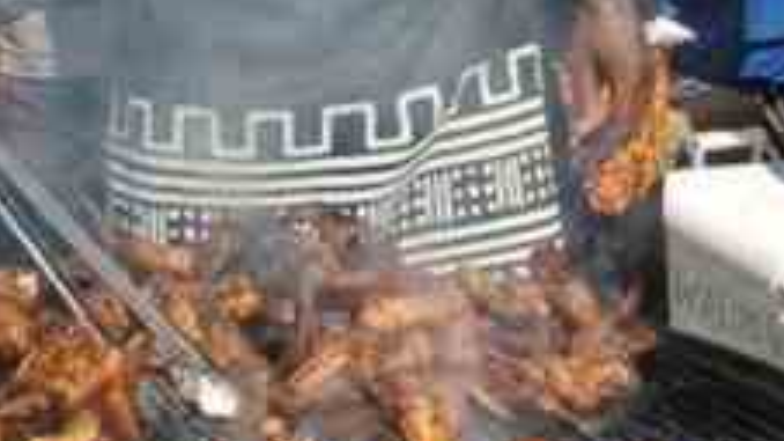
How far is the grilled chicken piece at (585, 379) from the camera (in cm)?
313.3
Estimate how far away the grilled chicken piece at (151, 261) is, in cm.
322.1
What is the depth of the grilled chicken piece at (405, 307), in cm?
312.1
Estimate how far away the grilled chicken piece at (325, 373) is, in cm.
297.9
